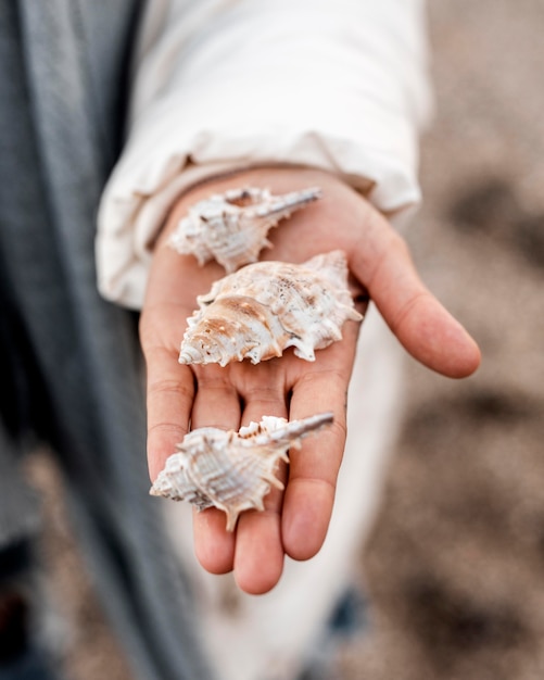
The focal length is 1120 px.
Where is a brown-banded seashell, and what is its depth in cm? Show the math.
Pixel: (232, 465)
Edge pixels: (152, 493), (330, 422)
Apparent span = √((330 - 152)² + (493 - 422)²) = 192 px
Physical span ≈ 7.1 cm
Distance from the camera = focal length × physical span / apparent span = 1120 × 7.1 / 192 = 41.4 cm
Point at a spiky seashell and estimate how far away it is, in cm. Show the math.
Pixel: (270, 311)
Edge pixels: (181, 343), (346, 287)
Apparent span = √((346 - 181)² + (343 - 287)²) = 174 px
Physical span ≈ 7.2 cm
Distance from the camera = focal length × physical span / apparent span = 1120 × 7.2 / 174 = 46.3 cm
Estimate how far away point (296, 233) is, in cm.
49.6
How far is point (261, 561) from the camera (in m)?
0.395
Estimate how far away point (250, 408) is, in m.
0.438
